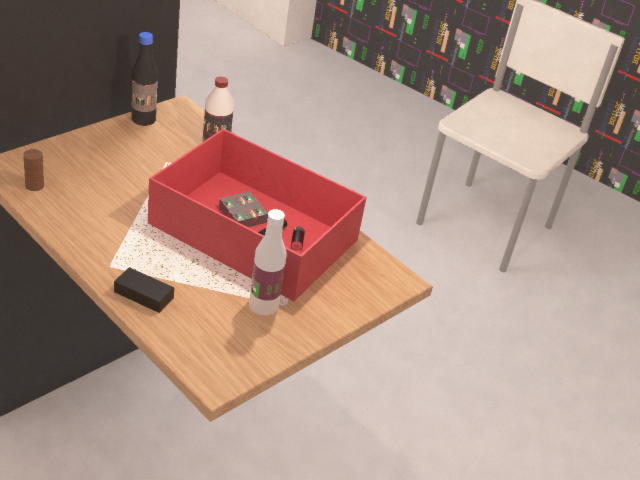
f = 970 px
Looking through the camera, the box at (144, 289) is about 6.2 feet away.
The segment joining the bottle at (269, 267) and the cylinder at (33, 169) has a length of 2.0 feet.
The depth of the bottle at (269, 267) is 6.0 feet.
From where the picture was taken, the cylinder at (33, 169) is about 6.8 feet away.
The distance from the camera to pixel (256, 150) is 7.1 feet.
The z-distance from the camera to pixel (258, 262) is 6.0 feet.
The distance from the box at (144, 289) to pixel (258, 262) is 0.8 feet.
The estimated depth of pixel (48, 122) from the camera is 7.6 feet.
